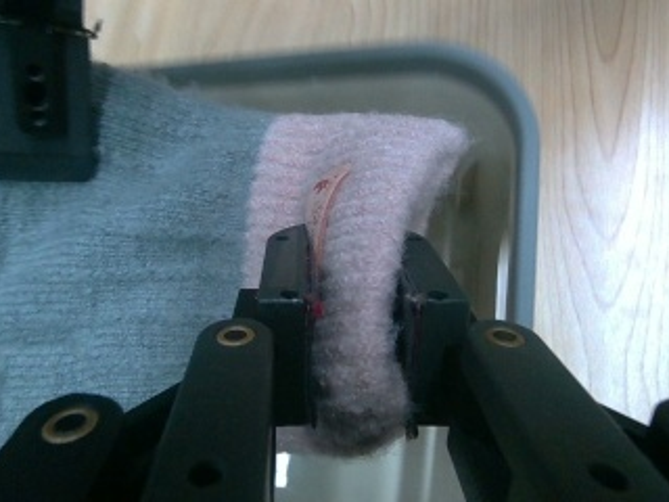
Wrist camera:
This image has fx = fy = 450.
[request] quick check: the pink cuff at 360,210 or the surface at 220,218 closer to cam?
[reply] Pretty sure it's the pink cuff at 360,210.
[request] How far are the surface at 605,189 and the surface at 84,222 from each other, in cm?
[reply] My estimate is 20 cm.
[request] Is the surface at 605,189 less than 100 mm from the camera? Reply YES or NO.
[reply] NO
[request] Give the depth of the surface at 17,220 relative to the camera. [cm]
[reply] Roughly 11 cm.
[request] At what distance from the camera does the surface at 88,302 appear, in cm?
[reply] 11 cm from the camera.
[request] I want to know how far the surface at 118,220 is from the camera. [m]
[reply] Somewhere near 0.11 m.
